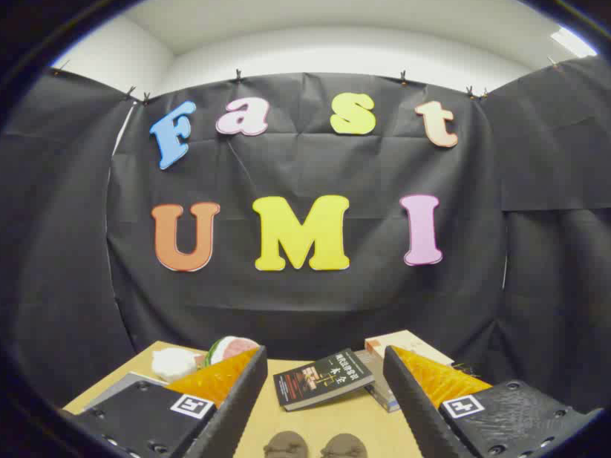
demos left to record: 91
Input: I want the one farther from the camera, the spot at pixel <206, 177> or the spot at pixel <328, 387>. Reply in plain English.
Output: It's the spot at pixel <206, 177>.
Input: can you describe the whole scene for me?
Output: a gripper with two orange-tipped fingers is reaching over a light wooden table with a dark book, another book or box, a white lumpy item and something that looks like a watermelon slice. behind the table hangs a black cloth with big colourful letters spelling "fast umi". a white wall and ceiling show above the cloth.
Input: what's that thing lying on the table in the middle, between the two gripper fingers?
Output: it's a dark book with light-coloured writing on its cover.
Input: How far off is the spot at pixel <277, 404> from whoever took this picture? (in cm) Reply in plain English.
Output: 46.4 cm, roughly.
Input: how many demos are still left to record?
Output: there are 91 demos left to record.
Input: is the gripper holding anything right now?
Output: no, nothing
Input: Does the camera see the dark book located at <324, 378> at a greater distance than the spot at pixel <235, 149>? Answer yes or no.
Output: No
